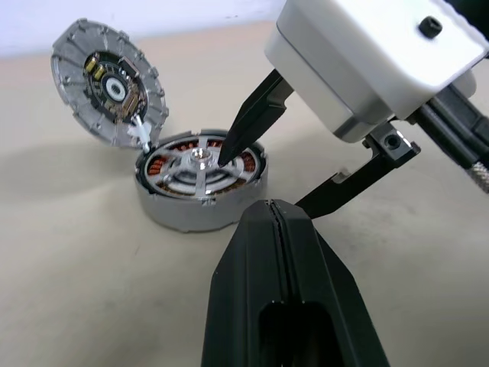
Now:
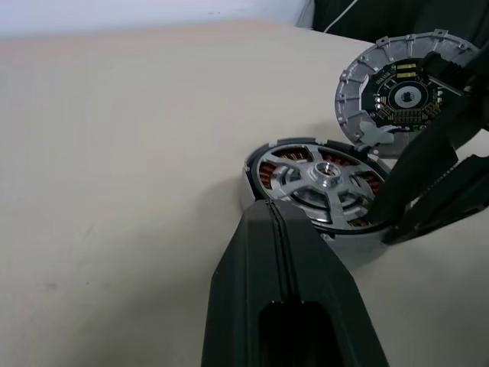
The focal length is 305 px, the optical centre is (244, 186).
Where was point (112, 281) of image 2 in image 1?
[83, 332]
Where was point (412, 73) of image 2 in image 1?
moved
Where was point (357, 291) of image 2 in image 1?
on the gripper
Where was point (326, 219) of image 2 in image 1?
hidden
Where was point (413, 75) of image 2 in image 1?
moved
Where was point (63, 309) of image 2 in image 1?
out of view
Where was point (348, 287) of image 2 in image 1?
on the gripper
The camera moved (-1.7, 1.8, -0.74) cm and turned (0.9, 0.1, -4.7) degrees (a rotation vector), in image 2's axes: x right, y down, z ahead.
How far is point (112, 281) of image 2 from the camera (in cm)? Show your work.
In image 1: (83, 332)
Lens distortion: small
With the camera's turn undone = (83, 332) rotated by (-0.9, -0.1, 4.7) degrees = (69, 324)
Parallax in x = 69 − 112 = -43 px
Pixels from centre = 69 − 244 = -175 px
Depth = (focal length × move right − pixels from centre × move ahead) ÷ parallax = (305 × (-1.7) − (-175) × (-0.74)) ÷ (-43) = (-518.5 − 129.5) ÷ (-43) = -648 ÷ (-43) = 15.1 cm
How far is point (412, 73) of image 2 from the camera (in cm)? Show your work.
In image 1: it moved, so can't triangulate
Depth ≈ 17.7 cm
